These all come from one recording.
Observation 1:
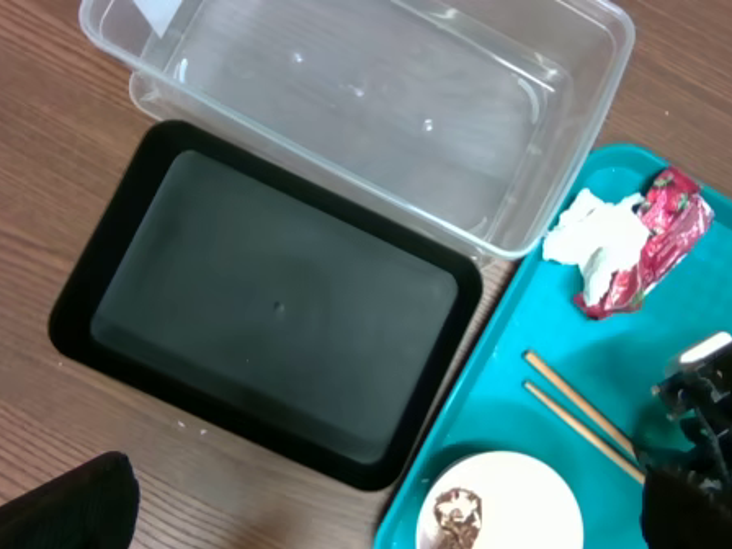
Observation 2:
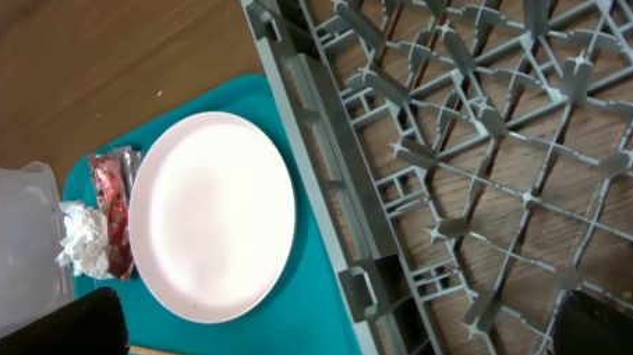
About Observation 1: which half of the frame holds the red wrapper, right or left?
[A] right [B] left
[A]
